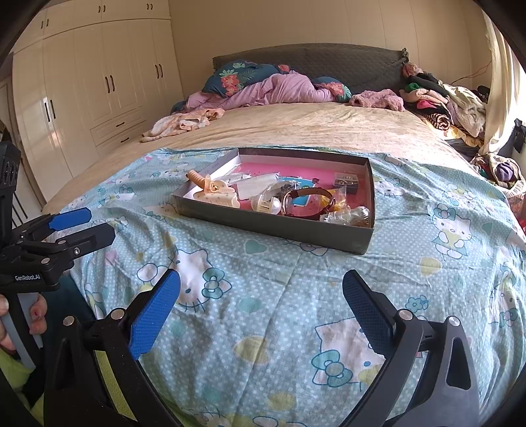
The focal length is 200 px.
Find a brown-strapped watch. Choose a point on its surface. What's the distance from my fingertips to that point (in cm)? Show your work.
Where the fingertips would meet: pixel (263, 271), depth ≈ 12.9 cm
Brown-strapped watch: pixel (313, 190), depth ≈ 27.9 cm
Ahead = object depth − fingertip depth = 27.9 − 12.9 = 15.0 cm
Right of the fingertips ≈ 7.2 cm
Down from the fingertips ≈ -7.2 cm
Straight-line distance = √(ahead² + right² + down²) = √(15.0² + 7.2² + (-7.2)²) = 18.1 cm
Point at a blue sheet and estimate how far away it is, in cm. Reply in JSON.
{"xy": [260, 341], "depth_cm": 15.9}
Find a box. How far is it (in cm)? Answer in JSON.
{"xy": [300, 163], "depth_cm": 42.0}
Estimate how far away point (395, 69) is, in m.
1.216
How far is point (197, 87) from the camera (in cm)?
236.9
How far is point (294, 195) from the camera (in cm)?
29.1
